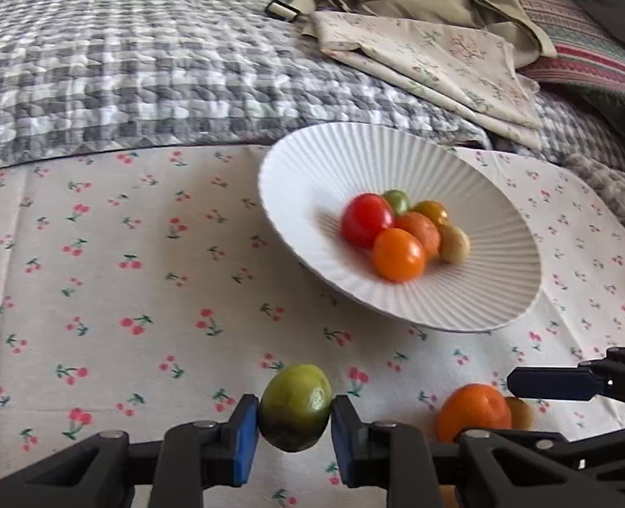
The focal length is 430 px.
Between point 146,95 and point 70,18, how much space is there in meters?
0.238

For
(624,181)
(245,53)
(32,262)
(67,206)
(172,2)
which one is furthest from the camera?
(172,2)

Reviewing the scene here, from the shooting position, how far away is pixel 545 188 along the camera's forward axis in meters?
0.440

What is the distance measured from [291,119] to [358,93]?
0.085m

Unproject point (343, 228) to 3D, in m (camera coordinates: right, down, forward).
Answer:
(0.021, -0.018, 0.291)

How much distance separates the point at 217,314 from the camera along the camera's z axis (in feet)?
0.792

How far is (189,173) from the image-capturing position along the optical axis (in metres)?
0.323

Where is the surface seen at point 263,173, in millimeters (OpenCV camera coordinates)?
(-32, -53, 277)

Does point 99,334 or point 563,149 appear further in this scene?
point 563,149

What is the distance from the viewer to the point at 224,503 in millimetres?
170

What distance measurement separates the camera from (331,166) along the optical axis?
0.333 metres

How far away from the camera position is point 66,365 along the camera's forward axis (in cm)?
19.7

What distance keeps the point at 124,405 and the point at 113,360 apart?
0.091ft

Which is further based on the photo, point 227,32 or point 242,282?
point 227,32

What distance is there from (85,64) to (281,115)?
188 mm

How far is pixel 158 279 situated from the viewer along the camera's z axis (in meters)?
0.250

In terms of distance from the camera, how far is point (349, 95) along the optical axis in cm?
40.6

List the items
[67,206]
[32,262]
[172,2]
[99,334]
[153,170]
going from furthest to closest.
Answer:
[172,2] → [153,170] → [67,206] → [32,262] → [99,334]

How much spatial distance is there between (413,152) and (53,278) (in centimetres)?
30.3

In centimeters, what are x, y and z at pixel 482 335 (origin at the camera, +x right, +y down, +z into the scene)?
(12.0, 5.5, 27.9)

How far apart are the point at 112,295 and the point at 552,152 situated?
1.845 ft

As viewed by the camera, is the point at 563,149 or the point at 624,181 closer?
the point at 624,181

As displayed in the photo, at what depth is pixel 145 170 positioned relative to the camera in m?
0.317
